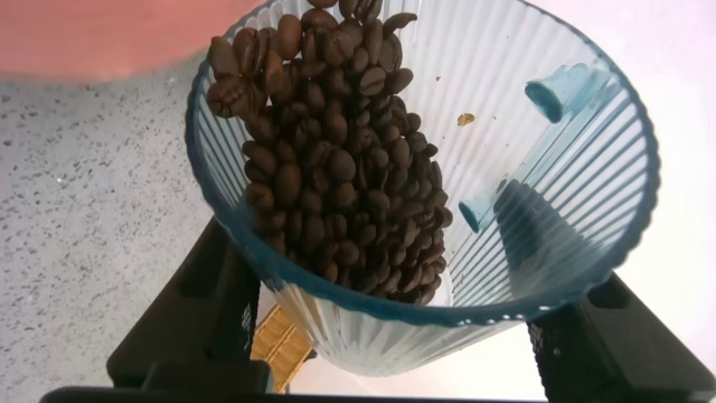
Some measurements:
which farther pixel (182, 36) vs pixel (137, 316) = pixel (137, 316)
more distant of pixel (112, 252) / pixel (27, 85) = pixel (112, 252)
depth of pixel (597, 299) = 3.3 inches
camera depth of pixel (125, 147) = 8.1 inches
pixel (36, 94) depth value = 5.8 inches
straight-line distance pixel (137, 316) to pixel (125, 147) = 7.8 inches
